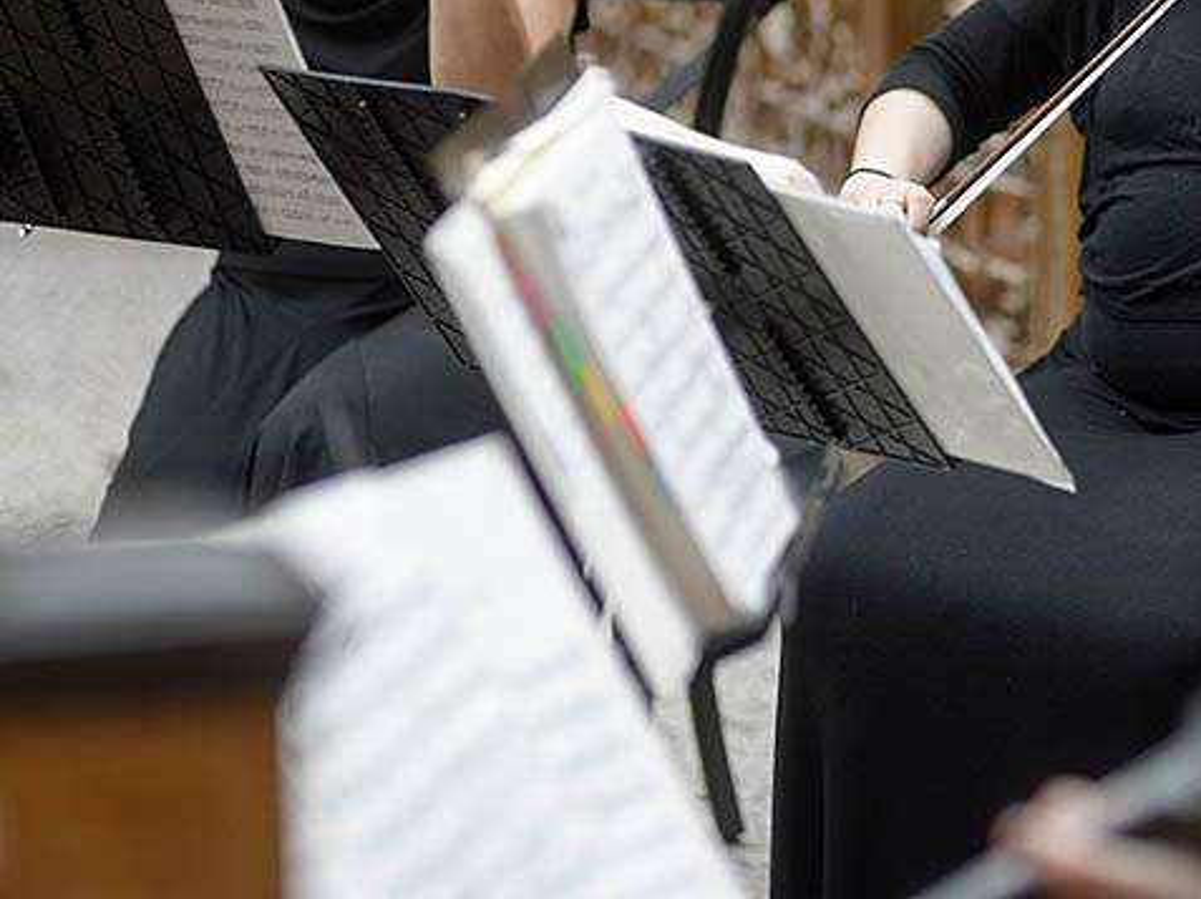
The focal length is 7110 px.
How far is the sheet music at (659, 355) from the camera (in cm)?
366.6
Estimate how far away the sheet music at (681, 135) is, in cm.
450.0
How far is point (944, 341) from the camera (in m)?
4.55
